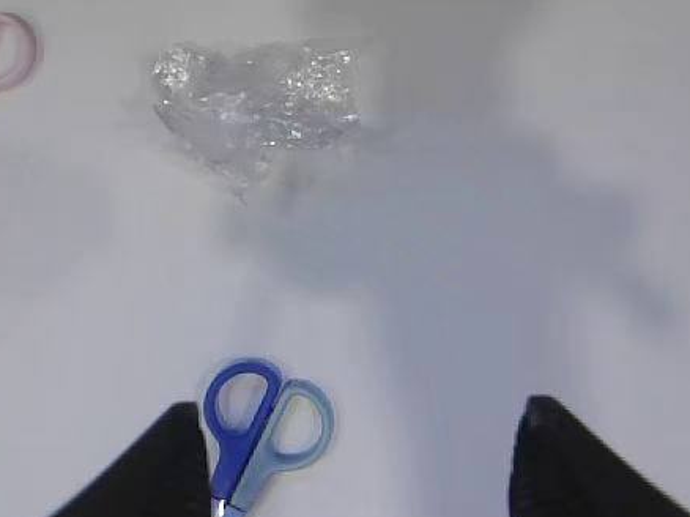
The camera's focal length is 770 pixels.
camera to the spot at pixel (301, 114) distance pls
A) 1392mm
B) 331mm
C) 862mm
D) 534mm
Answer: B
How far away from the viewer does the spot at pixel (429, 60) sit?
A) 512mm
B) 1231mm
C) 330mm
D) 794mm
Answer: C
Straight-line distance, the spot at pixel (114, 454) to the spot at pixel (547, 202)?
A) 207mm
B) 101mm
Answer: A
